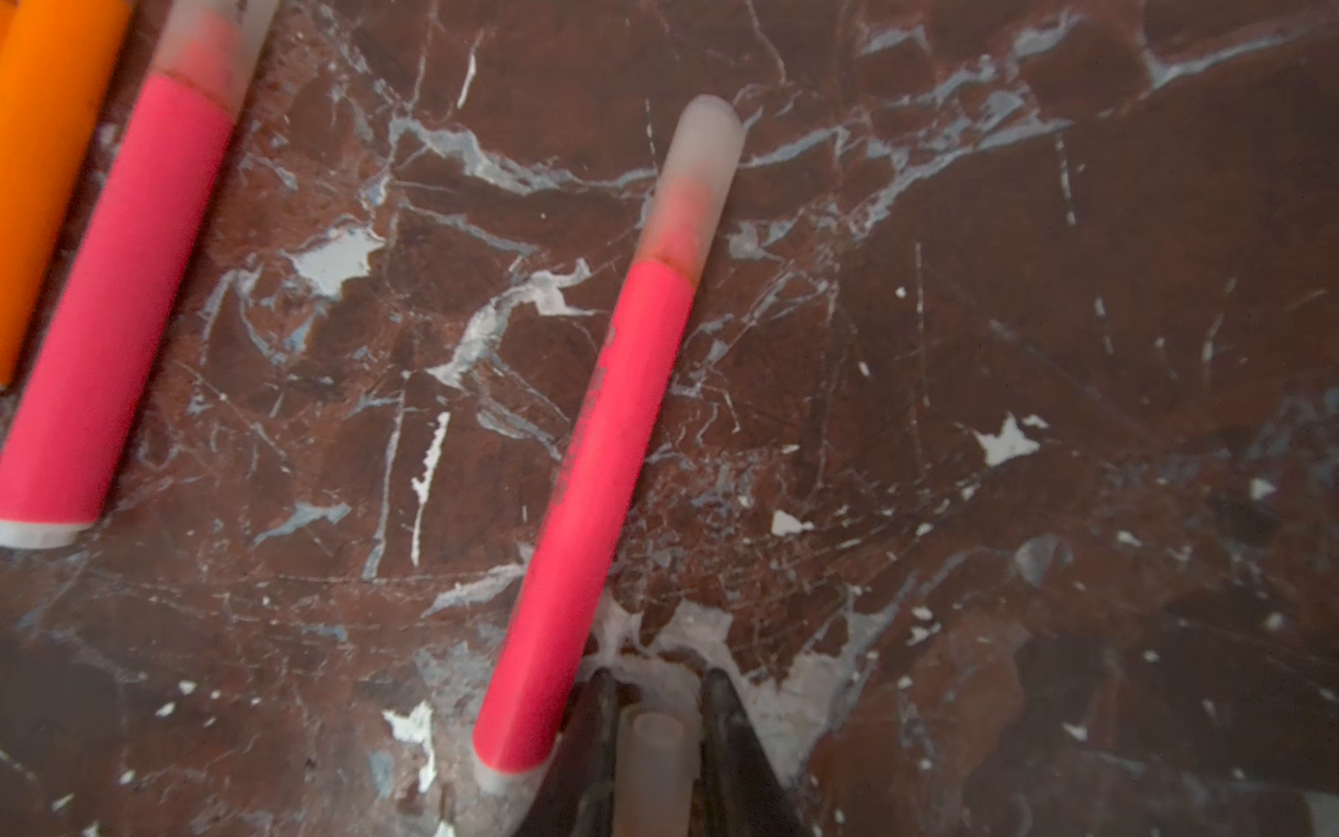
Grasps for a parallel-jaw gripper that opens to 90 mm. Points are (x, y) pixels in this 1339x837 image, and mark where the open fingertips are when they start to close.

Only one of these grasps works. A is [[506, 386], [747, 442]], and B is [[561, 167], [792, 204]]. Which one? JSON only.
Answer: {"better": "A", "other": "off_balance"}

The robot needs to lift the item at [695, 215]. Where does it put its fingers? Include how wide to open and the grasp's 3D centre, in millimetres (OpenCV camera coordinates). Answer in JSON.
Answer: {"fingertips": [[545, 373], [711, 432]], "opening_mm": 38, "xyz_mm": [-5, -4, 102]}

